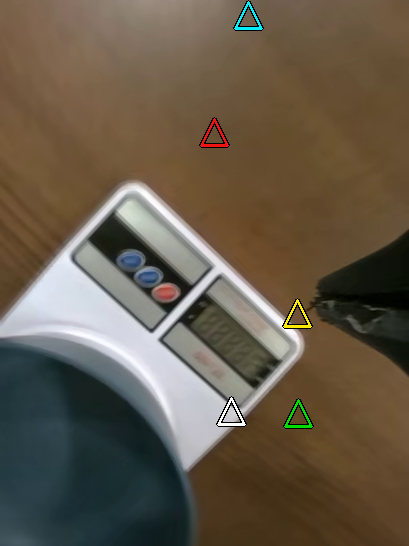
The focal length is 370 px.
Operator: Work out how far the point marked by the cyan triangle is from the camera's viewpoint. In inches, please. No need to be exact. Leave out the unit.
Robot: 9
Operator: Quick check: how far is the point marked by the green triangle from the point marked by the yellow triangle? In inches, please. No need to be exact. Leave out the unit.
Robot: 3
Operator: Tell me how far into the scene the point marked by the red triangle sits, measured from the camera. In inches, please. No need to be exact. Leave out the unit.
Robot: 9
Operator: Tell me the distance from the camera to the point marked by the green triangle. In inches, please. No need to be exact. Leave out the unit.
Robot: 10
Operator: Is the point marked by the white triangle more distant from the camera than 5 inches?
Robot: Yes.
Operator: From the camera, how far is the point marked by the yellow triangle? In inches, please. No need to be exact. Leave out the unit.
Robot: 10
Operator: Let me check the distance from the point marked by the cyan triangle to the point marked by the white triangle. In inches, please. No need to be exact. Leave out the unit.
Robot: 9
